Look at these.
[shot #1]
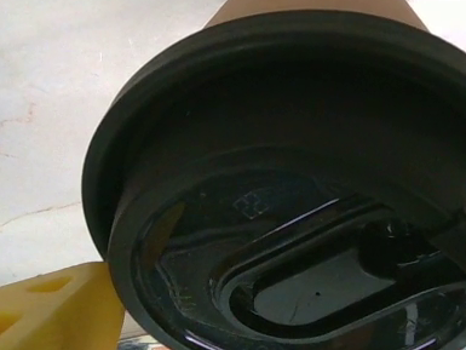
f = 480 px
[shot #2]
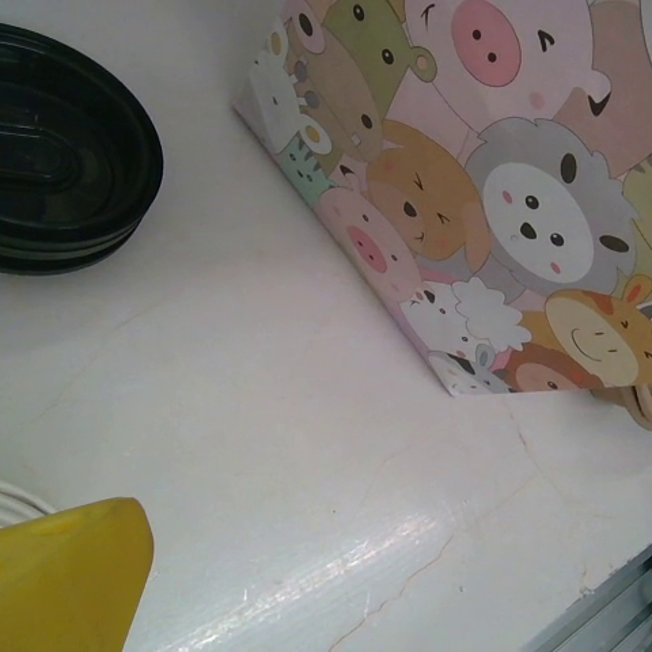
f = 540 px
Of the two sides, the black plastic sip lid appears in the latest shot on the left.
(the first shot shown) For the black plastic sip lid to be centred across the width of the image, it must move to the left.
